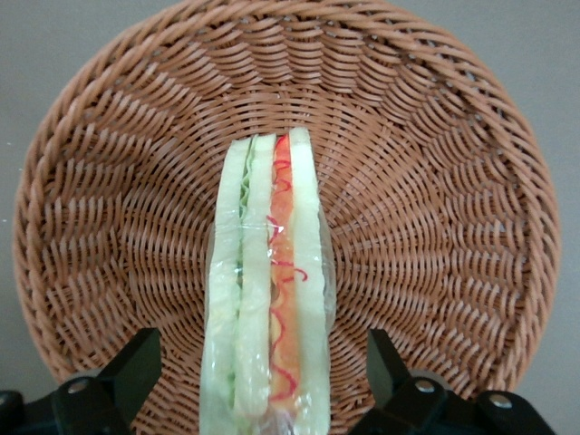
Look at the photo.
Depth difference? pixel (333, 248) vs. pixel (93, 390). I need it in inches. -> 4.9 in
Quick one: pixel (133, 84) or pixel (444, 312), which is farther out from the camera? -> pixel (444, 312)
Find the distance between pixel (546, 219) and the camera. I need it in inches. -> 7.0 in
